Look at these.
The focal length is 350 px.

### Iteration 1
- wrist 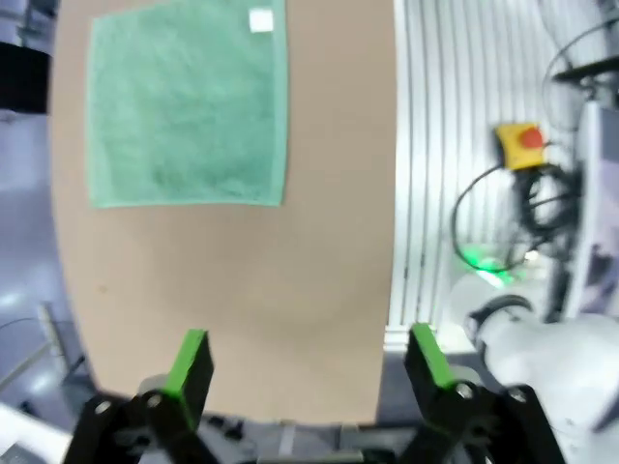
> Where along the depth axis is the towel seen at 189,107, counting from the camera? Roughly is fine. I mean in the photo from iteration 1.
47 cm

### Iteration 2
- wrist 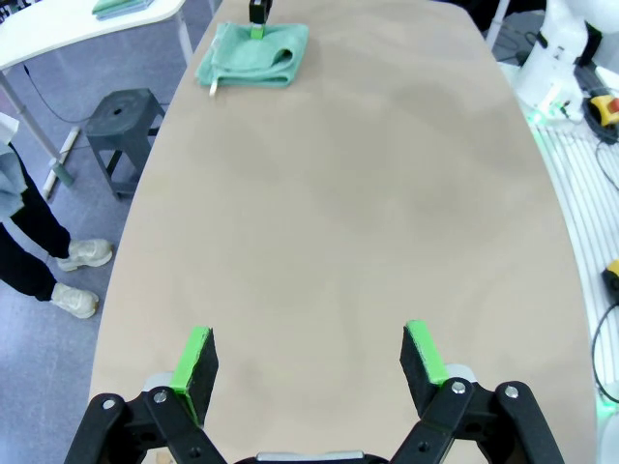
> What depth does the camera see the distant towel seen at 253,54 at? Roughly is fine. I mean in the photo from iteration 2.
54 cm
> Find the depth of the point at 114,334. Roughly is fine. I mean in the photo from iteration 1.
59 cm

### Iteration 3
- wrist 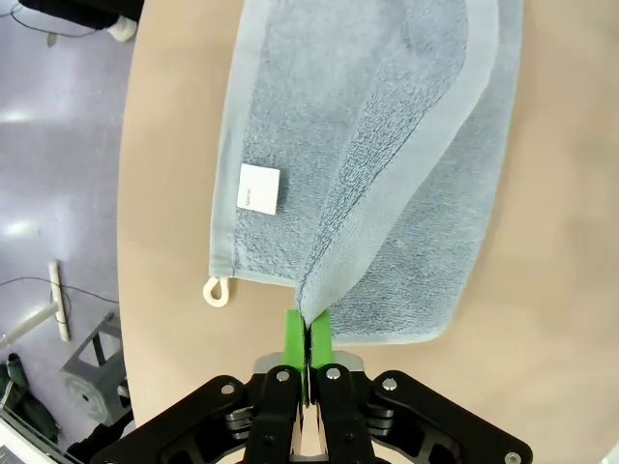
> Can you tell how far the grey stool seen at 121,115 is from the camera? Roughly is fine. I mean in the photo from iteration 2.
119 cm

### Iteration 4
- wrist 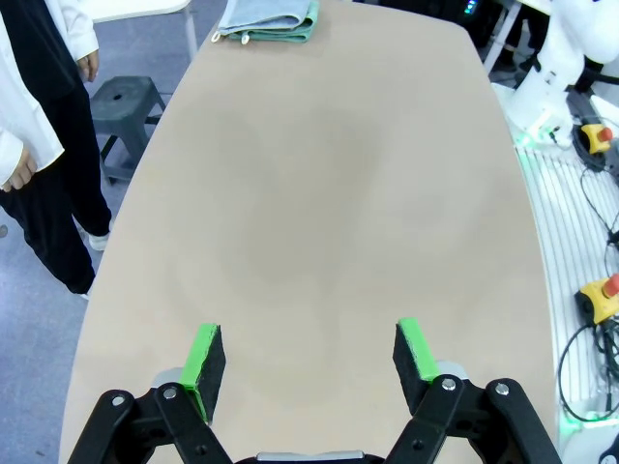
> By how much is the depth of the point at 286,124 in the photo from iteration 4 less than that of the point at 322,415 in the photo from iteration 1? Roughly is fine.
8 cm
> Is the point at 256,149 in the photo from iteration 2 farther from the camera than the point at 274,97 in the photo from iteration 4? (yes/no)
no
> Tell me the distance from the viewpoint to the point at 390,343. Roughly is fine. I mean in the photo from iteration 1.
69 cm
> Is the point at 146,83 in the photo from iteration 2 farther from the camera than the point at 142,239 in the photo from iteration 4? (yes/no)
yes
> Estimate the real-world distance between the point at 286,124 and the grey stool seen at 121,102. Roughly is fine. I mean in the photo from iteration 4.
104 cm
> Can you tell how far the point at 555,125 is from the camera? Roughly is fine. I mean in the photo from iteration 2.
68 cm
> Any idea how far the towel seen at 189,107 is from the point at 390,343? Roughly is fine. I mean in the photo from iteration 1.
58 cm
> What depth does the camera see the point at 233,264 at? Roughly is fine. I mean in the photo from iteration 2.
38 cm
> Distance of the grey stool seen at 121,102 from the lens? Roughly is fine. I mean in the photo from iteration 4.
118 cm
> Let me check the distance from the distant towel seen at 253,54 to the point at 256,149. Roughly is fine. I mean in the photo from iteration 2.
21 cm
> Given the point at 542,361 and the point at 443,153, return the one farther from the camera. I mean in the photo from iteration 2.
the point at 443,153
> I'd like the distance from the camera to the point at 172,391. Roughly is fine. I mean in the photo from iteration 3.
32 cm
